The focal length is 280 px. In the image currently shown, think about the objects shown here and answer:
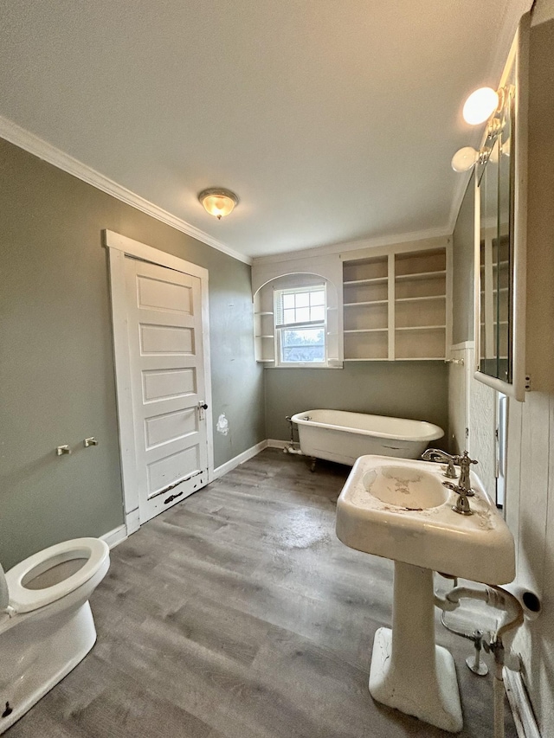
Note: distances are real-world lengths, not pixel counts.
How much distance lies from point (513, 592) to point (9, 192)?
299 cm

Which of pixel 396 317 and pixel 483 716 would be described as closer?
pixel 483 716

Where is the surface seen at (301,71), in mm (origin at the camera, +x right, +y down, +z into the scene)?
(108, -1299, 1242)

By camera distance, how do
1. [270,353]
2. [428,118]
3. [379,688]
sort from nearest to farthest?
[379,688] → [428,118] → [270,353]

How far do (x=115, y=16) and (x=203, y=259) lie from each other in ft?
6.37

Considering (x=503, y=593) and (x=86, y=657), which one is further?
(x=86, y=657)

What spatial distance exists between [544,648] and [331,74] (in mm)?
2296

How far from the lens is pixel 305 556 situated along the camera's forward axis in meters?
1.88

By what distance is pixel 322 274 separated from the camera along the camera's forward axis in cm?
349

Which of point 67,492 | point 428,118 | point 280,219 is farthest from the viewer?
point 280,219

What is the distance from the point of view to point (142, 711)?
42.3 inches

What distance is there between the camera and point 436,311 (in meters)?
3.25

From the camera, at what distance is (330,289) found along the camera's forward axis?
142 inches

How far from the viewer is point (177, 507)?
2537 mm

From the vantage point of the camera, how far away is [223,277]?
326cm

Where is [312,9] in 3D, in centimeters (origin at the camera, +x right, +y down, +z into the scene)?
(13, -129, 102)

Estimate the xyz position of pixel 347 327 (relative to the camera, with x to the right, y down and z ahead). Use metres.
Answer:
(0.90, -0.53, 3.62)

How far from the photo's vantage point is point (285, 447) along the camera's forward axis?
3.90 meters

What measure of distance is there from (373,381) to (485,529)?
2.77 meters

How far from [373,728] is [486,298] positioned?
165 cm

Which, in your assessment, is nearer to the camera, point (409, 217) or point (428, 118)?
point (428, 118)

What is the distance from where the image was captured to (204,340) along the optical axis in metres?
2.92

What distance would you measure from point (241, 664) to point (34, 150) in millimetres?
2796
